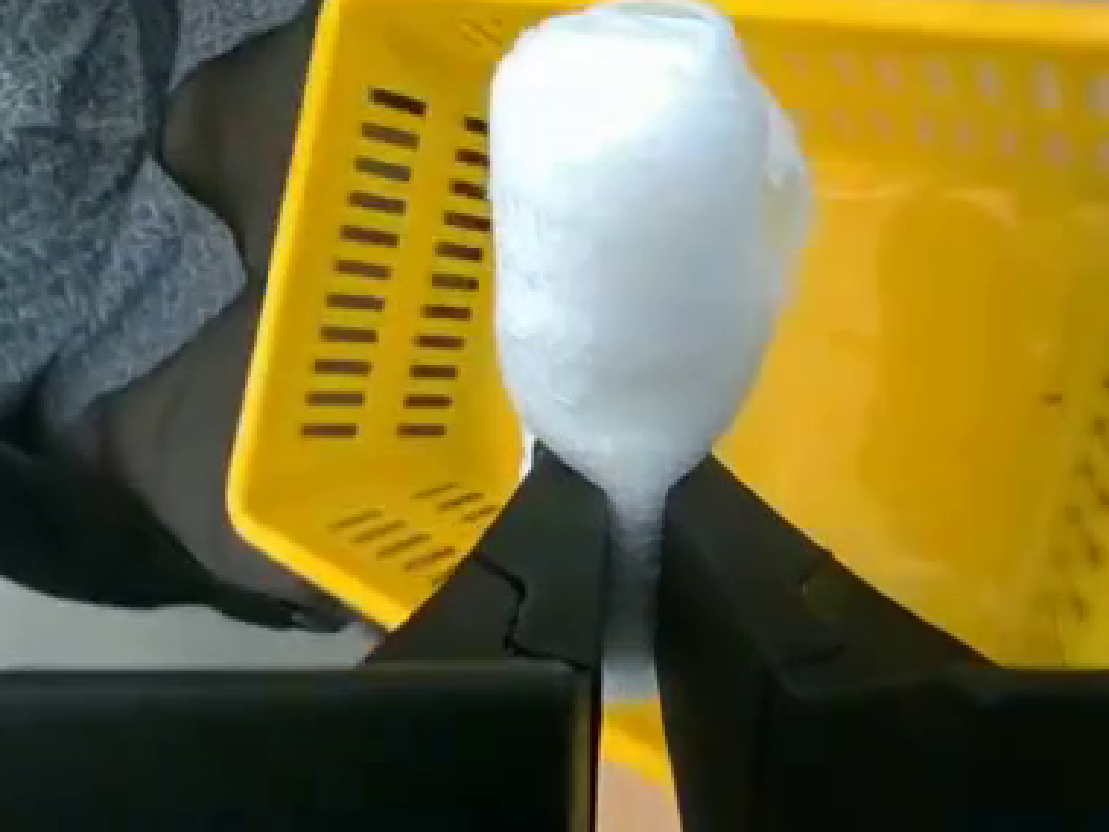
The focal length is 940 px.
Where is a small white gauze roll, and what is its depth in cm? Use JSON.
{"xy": [649, 173], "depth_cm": 8.2}
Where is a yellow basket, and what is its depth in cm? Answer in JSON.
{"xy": [1031, 453], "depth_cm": 16.3}
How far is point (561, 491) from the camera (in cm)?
8.8
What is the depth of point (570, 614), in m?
0.065
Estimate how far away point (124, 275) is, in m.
0.529
